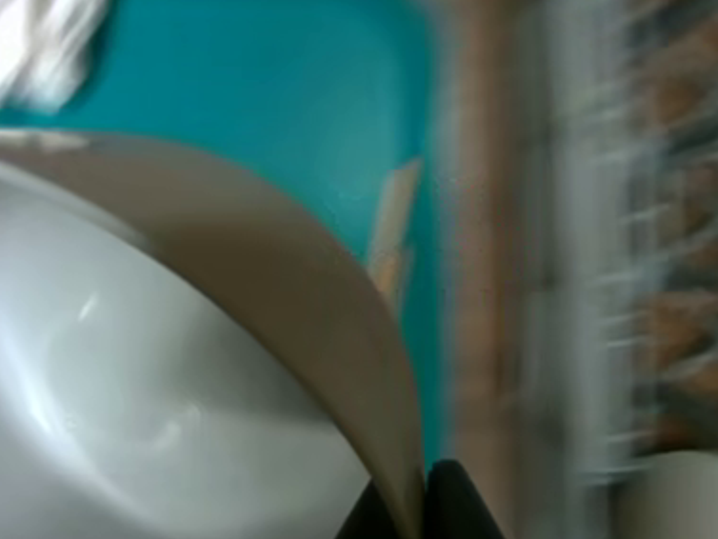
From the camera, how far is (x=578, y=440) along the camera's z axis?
0.618 feet

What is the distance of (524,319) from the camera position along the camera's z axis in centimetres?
28.2

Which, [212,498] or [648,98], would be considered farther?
[648,98]

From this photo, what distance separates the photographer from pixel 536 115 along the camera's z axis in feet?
0.915

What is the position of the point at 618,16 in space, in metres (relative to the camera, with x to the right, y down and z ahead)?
(0.116, -0.114, 0.266)

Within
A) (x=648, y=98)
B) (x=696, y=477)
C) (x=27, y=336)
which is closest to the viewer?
(x=27, y=336)

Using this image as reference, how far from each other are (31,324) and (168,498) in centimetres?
4.8

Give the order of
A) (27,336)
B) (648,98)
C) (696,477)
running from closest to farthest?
(27,336) < (696,477) < (648,98)

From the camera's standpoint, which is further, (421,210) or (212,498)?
(421,210)

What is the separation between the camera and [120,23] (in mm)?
285

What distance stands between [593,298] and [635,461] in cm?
12.0

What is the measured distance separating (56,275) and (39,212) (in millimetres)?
14

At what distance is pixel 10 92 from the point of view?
10.48 inches

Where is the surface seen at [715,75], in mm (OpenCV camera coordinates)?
(162, -89, 265)

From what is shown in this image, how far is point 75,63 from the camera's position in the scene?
0.275 meters

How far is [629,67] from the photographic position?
0.266m

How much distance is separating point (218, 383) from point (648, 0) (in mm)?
255

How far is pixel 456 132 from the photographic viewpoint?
0.921ft

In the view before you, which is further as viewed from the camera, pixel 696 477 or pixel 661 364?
pixel 661 364

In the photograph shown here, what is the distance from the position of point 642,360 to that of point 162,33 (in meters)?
0.263

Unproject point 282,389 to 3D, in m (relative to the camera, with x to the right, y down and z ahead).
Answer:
(-0.015, 0.024, 0.128)

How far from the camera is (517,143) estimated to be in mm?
280

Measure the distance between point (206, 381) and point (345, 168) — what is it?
168mm
